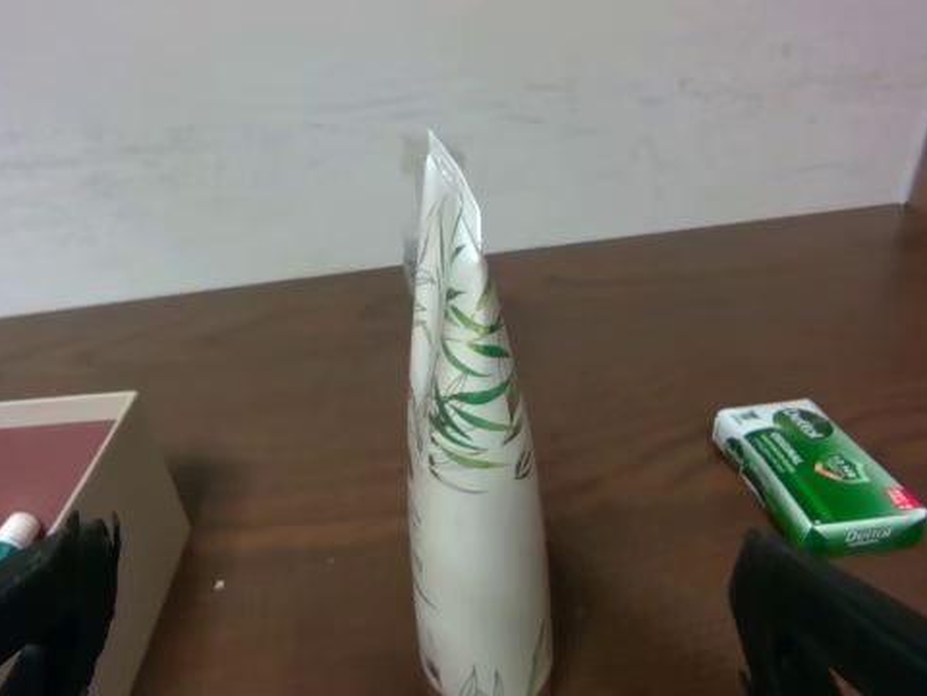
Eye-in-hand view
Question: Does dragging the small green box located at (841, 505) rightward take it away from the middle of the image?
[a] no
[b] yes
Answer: b

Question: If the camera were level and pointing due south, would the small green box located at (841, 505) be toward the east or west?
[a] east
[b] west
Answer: b

